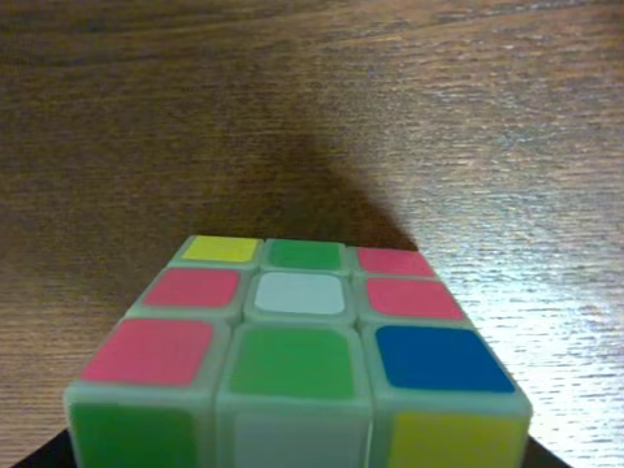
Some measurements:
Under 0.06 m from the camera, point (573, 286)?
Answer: no
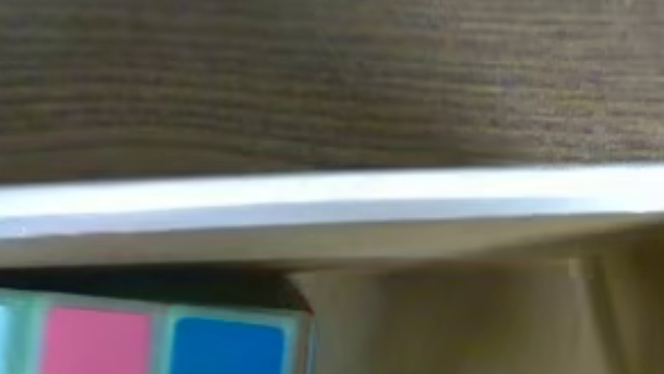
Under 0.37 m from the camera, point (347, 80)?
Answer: yes
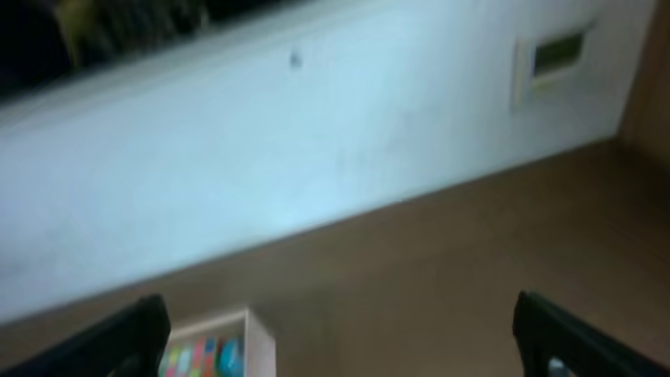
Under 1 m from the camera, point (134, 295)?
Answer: yes
